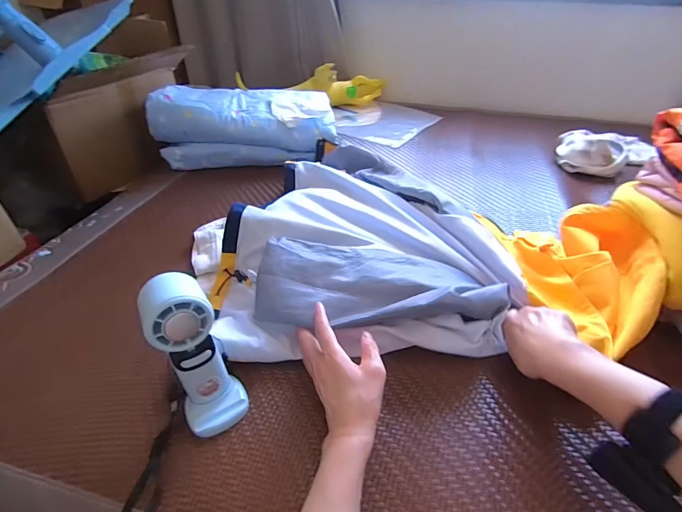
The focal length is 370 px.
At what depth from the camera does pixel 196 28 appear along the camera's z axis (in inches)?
49.31

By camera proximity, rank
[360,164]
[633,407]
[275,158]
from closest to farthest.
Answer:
[633,407] → [360,164] → [275,158]

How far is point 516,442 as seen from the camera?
0.39 metres

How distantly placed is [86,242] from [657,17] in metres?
1.62

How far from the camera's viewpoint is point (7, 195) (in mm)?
824

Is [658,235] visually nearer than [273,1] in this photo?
Yes

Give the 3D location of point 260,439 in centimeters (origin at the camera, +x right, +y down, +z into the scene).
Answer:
(-8.7, 19.8, 39.4)

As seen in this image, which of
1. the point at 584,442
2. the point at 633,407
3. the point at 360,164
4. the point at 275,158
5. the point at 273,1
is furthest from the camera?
the point at 273,1

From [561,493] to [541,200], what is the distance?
1.960 ft

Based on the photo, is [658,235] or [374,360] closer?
[374,360]

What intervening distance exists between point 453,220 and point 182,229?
486 millimetres

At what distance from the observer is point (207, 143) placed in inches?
33.05

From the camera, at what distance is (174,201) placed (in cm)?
75.7

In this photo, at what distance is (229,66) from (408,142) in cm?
76.4

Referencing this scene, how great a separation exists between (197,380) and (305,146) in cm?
62.6

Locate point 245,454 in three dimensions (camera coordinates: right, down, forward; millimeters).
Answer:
(-100, 207, 383)

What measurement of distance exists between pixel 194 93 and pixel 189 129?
0.10m

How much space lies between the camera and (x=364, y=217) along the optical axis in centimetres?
63.1

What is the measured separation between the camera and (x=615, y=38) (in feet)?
3.92

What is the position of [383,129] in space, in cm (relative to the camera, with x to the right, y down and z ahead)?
(12.6, -37.3, 108.2)

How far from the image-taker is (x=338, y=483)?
1.040ft

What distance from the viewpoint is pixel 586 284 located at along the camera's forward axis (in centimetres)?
50.7

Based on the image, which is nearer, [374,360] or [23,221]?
[374,360]
